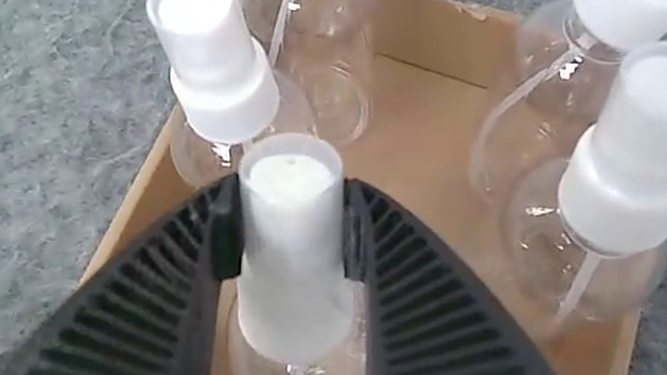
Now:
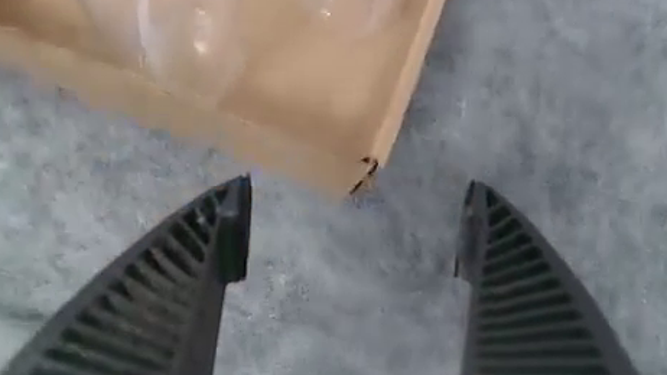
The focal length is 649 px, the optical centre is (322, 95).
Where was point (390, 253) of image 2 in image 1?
out of view
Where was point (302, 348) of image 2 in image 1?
out of view
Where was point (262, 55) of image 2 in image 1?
hidden
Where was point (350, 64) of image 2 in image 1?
out of view
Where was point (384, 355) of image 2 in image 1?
out of view
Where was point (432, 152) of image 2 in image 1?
out of view
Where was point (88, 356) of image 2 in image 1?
on the gripper
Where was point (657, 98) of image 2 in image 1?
out of view
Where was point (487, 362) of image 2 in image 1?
on the gripper
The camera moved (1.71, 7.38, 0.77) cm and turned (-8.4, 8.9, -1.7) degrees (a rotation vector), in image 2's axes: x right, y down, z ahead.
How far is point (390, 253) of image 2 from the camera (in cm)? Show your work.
Match in image 1: out of view, so can't triangulate
Depth by eye: about 21.0 cm
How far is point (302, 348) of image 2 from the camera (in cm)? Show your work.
Match in image 1: out of view, so can't triangulate
Depth by eye: about 19.7 cm
